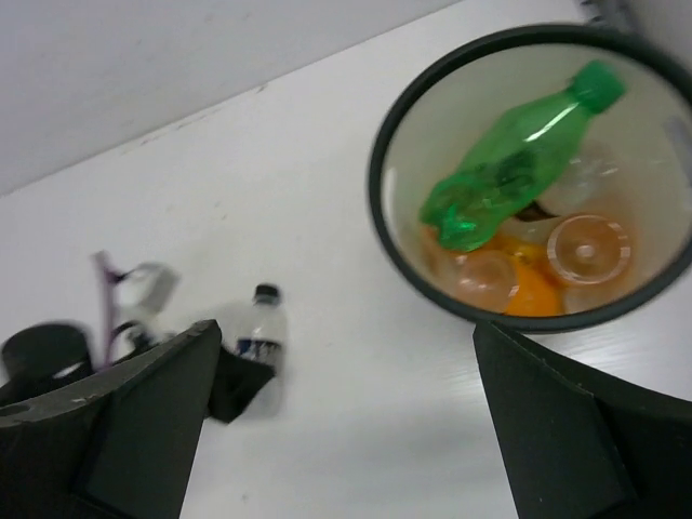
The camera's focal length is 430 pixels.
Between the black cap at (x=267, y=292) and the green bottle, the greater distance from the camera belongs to the black cap.
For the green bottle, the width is 6.0 cm.
